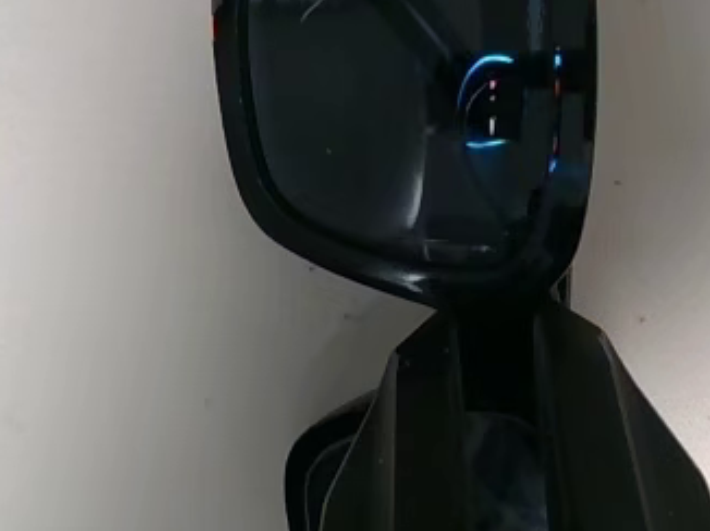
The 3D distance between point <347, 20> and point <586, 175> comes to 40 mm.
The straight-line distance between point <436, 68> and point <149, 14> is 58 mm.
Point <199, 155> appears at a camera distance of 153 mm.
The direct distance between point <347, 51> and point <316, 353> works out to 57 mm.
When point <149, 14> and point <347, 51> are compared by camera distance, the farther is point <149, 14>.
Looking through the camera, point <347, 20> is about 122 mm away.
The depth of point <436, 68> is 119 mm.
